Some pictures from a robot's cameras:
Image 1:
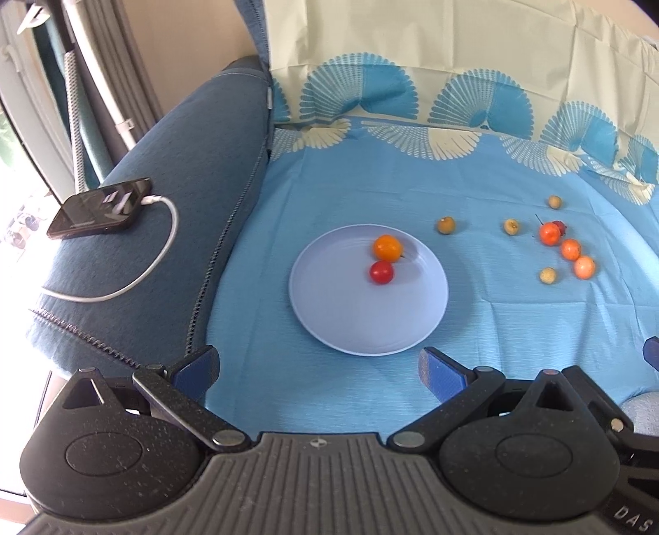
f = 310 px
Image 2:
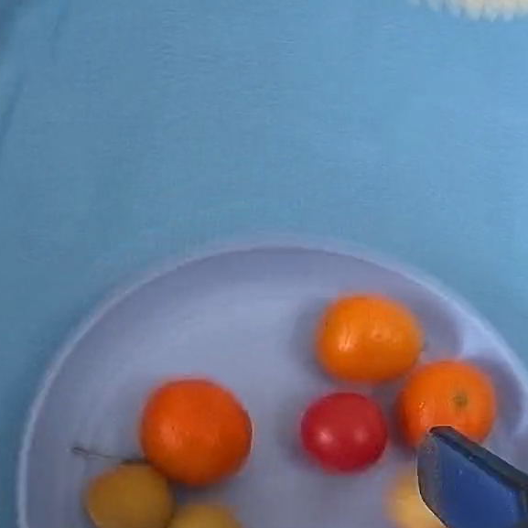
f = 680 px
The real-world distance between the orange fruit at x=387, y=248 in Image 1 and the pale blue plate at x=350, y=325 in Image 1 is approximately 11.3 centimetres.
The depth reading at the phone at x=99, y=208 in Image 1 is 27.6 centimetres.
